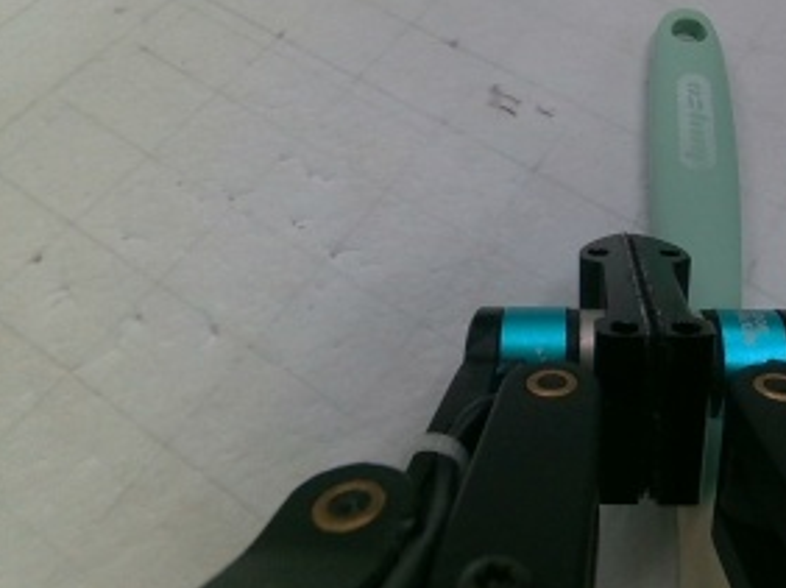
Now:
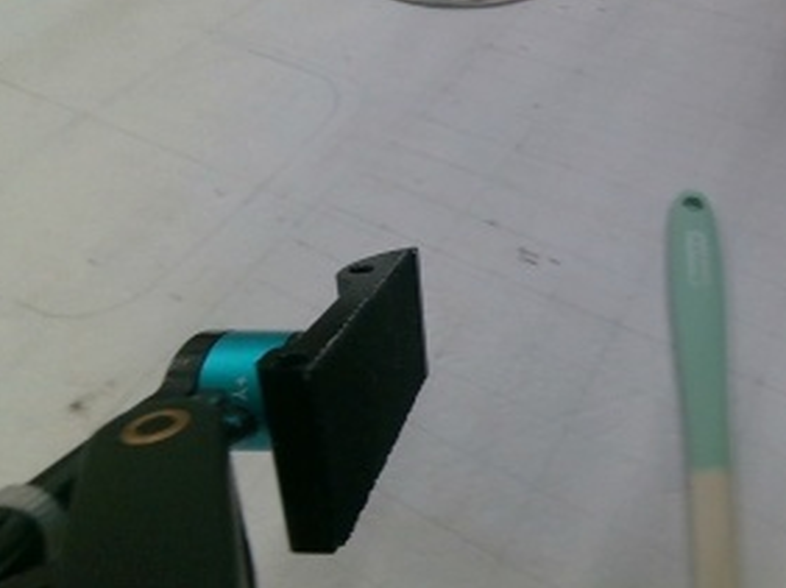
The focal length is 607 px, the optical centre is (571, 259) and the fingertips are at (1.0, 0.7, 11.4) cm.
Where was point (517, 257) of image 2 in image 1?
[486, 101]
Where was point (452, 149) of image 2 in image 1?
out of view
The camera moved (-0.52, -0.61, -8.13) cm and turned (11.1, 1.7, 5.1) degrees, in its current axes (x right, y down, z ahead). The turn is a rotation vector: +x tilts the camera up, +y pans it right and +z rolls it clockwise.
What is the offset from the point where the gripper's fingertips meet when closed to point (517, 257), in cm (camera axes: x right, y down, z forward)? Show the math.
In image 1: (486, 101)
Lens distortion: small
Corrected for the turn = (486, 101) rotated by (-11.1, -1.7, -5.1) degrees = (462, 230)
Parallax in x = 462 - 517 = -55 px
Pixels from centre = 462 - 571 = -109 px
Depth = (focal length * move right - pixels from centre * move ahead) / parallax = (607 * (-0.52) - (-109) * (-8.13)) / (-55) = (-315.64 - 886.17) / (-55) = -1201.81 / (-55) = 21.9 cm
Right of the camera = (x - centre x) * depth / focal length = (517 - 571) * 21.9 / 607 = -1.9 cm
Down from the camera = (y - centre y) * depth / focal length = (257 - 259) * 21.9 / 607 = -0.1 cm
Offset = (right, down, depth) - fingertips = (-1.9, -0.1, 21.9) - (1.0, 0.7, 11.4) = (-2.9, -0.8, 10.5) cm
Between the fingers? no
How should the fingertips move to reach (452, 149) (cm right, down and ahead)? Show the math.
In image 1: out of view, so can't triangulate
Estimated depth: about 25.4 cm
Right of the camera = (x - centre x) * depth / focal length = (452 - 571) * 25.4 / 607 = -5.0 cm
Down from the camera = (y - centre y) * depth / focal length = (149 - 259) * 25.4 / 607 = -4.6 cm
Offset = (right, down, depth) - fingertips = (-5.0, -4.6, 25.4) - (1.0, 0.7, 11.4) = (-6.0, -5.3, 14.0) cm
Between the fingers? no
